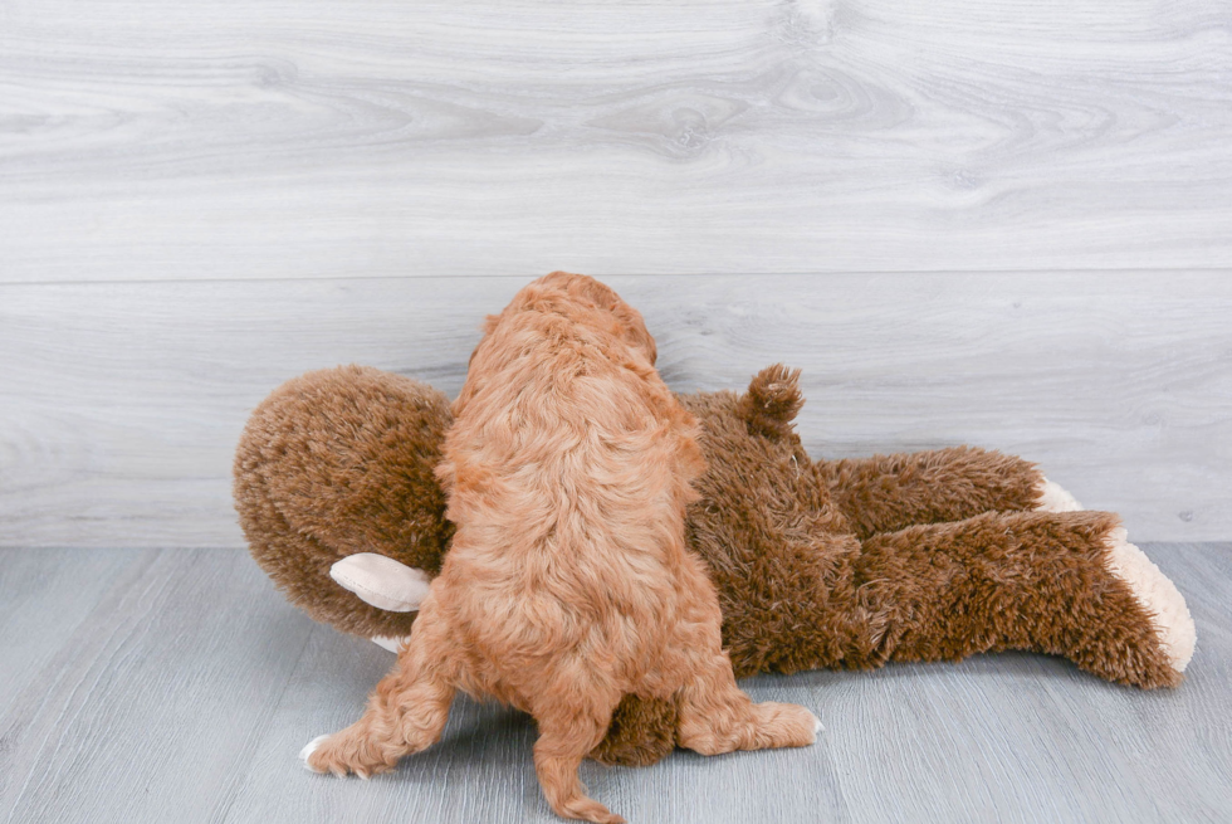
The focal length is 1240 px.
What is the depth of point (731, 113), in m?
0.807
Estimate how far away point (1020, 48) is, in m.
0.800
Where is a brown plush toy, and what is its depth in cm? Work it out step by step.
Location: (748, 532)
Edge pixels: (235, 479), (1186, 608)
Span in pixels = √((1186 - 235)² + (608 - 479)²) = 960 px
Real span ≈ 58.0 cm
Distance from the camera = focal length × real span / span in pixels = 1240 × 58.0 / 960 = 74.9 cm
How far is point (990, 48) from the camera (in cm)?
80.0
